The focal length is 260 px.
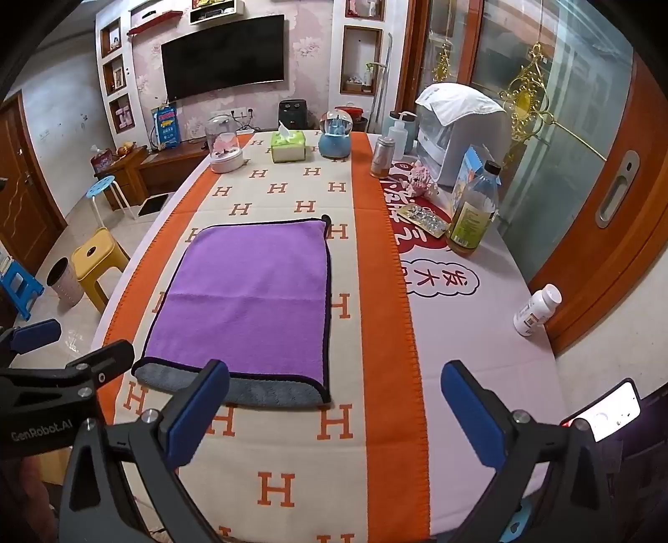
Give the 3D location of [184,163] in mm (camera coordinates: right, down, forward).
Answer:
(-1289, -1053, 1718)

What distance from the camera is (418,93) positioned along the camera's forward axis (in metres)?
1.148

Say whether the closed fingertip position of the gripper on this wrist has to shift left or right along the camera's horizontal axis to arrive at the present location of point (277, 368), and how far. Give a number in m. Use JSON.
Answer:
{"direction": "left", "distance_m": 0.079}

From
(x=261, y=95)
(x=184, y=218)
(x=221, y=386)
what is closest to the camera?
(x=221, y=386)

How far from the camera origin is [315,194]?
58.1 centimetres

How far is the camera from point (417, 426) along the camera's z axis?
28.4cm

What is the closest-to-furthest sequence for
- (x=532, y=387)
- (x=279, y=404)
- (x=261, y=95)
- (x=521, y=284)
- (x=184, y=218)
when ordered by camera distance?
(x=279, y=404) → (x=532, y=387) → (x=521, y=284) → (x=184, y=218) → (x=261, y=95)

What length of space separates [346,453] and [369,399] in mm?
78

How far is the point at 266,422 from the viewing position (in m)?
0.281

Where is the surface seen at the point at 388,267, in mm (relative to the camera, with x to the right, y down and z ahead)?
(95, -34, 448)

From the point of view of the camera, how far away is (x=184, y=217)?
0.520 meters

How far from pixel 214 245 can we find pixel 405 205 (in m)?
0.435

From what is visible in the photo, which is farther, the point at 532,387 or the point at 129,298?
the point at 129,298

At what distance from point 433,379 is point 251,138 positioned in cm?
98.2

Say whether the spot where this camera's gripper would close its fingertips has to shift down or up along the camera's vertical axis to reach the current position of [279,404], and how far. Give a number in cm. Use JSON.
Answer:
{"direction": "down", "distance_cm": 10.8}

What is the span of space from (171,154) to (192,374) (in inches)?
90.55

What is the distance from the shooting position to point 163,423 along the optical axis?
0.062 metres

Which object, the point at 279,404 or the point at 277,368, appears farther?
the point at 277,368

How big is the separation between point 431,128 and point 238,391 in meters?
0.814

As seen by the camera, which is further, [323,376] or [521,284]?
[521,284]

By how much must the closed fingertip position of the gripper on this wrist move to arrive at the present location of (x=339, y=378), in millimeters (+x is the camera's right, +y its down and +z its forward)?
(4, 84, 195)

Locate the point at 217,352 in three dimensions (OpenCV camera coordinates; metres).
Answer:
(-0.169, 0.094, 0.329)

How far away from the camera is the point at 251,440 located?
0.264 metres

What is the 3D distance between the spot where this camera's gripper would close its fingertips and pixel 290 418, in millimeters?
211

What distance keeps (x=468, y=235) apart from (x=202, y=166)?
0.802m

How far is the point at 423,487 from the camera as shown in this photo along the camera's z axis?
23.1cm

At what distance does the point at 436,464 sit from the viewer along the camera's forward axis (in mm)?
250
